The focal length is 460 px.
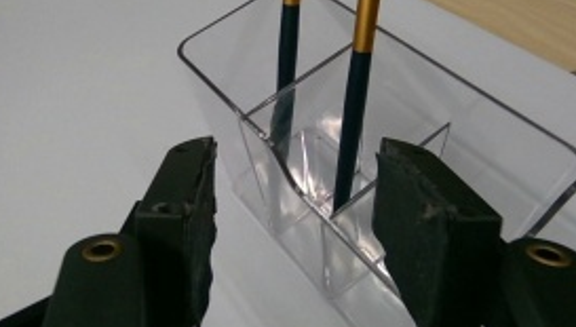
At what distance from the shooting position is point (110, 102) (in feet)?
0.99

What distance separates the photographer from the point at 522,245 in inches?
2.87

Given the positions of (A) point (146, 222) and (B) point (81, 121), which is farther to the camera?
(B) point (81, 121)

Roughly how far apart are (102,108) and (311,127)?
17.7cm

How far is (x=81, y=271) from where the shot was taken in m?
0.06

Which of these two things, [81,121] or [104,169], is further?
[81,121]

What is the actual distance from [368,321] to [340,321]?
1.3 cm

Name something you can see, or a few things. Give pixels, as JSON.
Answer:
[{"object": "clear organizer", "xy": [480, 148]}]

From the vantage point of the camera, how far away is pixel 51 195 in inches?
10.39

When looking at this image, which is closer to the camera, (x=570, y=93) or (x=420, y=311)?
(x=420, y=311)

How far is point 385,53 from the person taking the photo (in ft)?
0.56

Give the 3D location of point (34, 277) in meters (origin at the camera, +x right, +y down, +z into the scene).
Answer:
(-0.135, 0.061, 0.236)

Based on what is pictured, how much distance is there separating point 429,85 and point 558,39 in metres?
0.21

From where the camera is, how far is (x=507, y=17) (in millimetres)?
338

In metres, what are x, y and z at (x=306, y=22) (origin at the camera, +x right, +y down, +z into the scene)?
(0.008, -0.061, 0.195)

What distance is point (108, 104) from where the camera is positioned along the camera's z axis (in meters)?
0.30

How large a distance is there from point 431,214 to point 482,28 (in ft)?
0.88

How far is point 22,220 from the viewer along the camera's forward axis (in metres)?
0.26
